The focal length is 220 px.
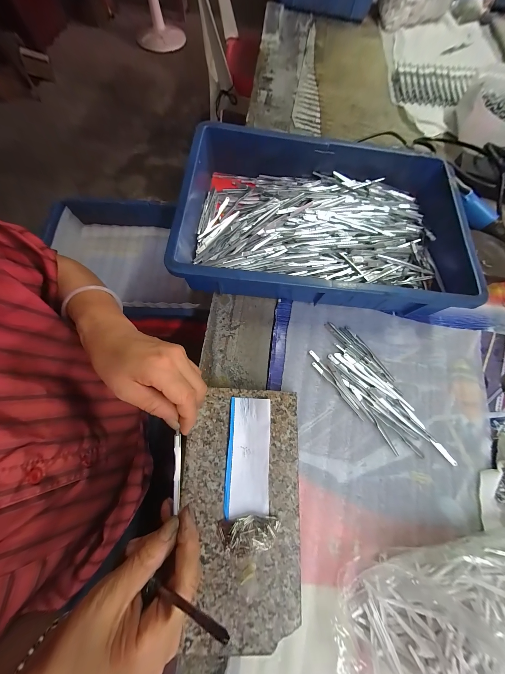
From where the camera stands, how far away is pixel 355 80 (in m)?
0.552

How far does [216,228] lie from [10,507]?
1.305 ft

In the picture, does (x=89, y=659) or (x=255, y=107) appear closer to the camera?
(x=89, y=659)

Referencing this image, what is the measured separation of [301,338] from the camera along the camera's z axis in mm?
333

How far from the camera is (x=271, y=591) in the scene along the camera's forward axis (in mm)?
218

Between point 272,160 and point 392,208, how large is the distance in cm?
23.4

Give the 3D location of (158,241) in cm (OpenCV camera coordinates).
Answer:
(-24.7, -25.1, 56.6)

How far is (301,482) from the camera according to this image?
0.902 ft

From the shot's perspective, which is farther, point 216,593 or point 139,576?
point 216,593

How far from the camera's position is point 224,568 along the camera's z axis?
221 mm

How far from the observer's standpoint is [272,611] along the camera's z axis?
0.702 feet

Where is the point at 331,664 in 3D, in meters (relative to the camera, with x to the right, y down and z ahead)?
(0.081, 0.339, 0.224)

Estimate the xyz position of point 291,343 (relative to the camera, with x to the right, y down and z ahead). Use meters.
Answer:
(0.060, 0.010, 0.330)

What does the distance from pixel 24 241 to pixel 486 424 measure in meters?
0.641

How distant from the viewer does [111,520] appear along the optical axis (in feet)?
0.995

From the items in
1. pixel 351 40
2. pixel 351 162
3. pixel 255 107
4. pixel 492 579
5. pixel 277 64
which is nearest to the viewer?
pixel 492 579

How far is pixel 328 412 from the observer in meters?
0.304

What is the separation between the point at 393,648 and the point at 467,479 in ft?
0.675

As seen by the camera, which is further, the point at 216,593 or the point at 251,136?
the point at 251,136

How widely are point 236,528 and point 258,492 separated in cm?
3.7

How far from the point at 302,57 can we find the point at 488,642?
42.10 inches

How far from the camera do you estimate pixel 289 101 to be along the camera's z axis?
508 millimetres

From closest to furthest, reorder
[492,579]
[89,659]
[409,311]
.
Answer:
1. [89,659]
2. [492,579]
3. [409,311]
